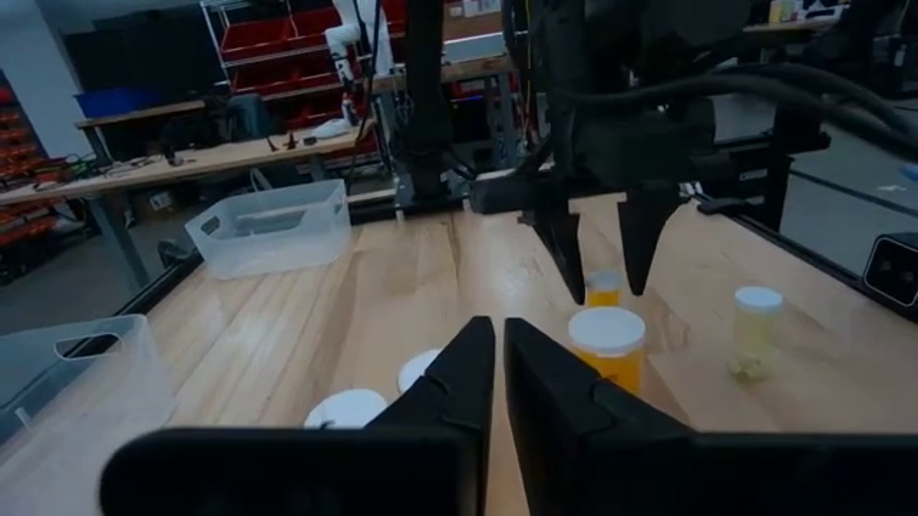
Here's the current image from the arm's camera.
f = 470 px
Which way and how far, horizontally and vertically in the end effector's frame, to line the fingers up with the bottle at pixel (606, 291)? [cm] You'd move 9.7 centimeters right and 8.4 centimeters down.
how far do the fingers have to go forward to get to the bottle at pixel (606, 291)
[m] Roughly 0.224 meters ahead of the tips.
